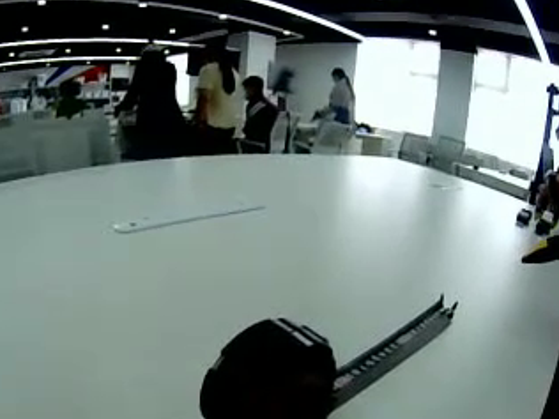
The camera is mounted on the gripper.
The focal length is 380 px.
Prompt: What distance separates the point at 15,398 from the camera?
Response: 20.5 cm

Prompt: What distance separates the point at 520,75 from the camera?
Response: 456.8 cm

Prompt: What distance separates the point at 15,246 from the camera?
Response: 46.8 cm

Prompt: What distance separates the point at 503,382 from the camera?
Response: 28.0 cm

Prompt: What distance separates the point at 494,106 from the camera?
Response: 491.1 cm

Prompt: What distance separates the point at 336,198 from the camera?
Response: 84.0 cm

